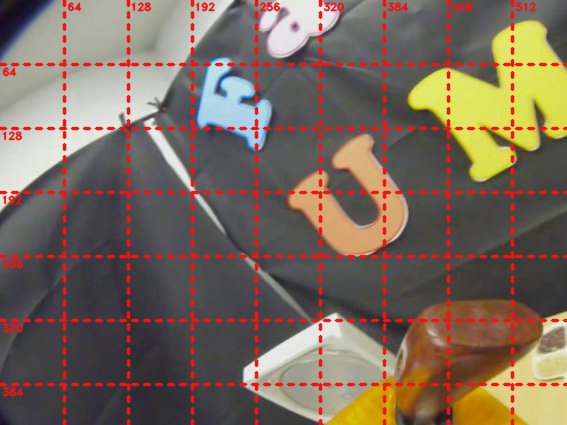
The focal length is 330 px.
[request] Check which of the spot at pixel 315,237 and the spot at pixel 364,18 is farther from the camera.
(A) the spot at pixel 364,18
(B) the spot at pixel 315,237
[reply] B
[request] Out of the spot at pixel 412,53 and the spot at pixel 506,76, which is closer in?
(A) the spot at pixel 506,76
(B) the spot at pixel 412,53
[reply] A
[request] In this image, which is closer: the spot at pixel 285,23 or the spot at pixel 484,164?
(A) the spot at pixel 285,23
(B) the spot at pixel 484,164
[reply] B
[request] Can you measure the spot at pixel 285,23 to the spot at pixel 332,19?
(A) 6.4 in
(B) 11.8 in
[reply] A
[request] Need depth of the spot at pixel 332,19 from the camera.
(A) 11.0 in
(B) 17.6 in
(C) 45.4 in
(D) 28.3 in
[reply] D
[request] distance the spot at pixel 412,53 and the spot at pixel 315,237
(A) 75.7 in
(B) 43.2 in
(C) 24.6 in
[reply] C
